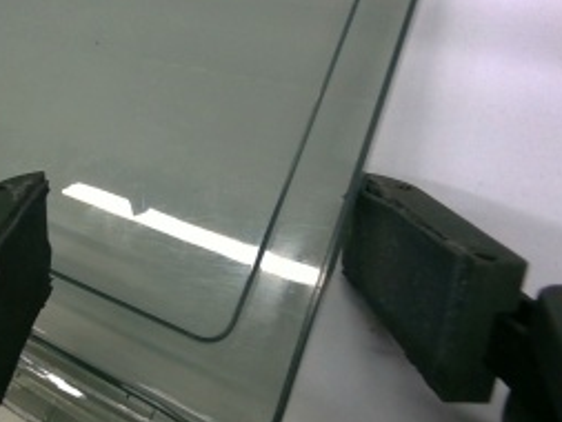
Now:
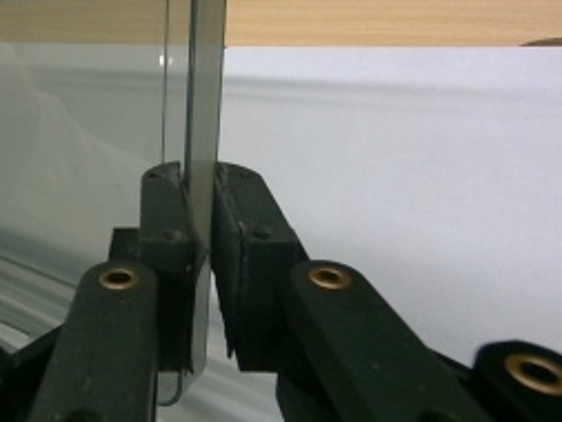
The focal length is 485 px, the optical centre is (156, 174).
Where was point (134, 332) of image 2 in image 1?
on the gripper
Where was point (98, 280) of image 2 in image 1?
on the gripper
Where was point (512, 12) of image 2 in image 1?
out of view
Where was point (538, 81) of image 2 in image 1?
out of view
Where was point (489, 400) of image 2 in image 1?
on the gripper
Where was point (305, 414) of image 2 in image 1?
on the gripper
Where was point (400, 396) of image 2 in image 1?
on the gripper
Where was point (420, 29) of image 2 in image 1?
out of view
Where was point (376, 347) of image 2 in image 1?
on the gripper
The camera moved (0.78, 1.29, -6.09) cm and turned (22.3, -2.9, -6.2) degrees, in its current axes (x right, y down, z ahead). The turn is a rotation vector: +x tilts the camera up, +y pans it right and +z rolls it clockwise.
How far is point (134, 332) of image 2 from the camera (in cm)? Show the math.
Same point in image 1: it moves with the camera, so can't triangulate
Depth by eye ~ 6.0 cm
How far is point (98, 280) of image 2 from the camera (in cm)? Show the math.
Same point in image 1: it moves with the camera, so can't triangulate
Depth by eye ~ 7.0 cm
